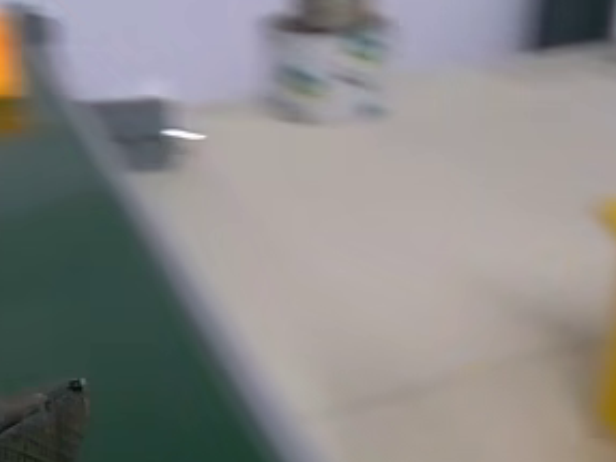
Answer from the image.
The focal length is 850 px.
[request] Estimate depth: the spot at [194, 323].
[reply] From where the picture was taken, the spot at [194, 323] is about 220 mm away.
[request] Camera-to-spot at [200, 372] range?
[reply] In camera coordinates, the spot at [200, 372] has a depth of 199 mm.
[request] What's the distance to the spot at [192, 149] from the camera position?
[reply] The range from the camera to the spot at [192, 149] is 556 mm.
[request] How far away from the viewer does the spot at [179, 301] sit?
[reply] The range from the camera to the spot at [179, 301] is 230 mm.
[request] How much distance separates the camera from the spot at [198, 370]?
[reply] The spot at [198, 370] is at a depth of 199 mm.
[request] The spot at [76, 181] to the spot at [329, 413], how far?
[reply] Straight-line distance, the spot at [76, 181] to the spot at [329, 413]: 125 mm.
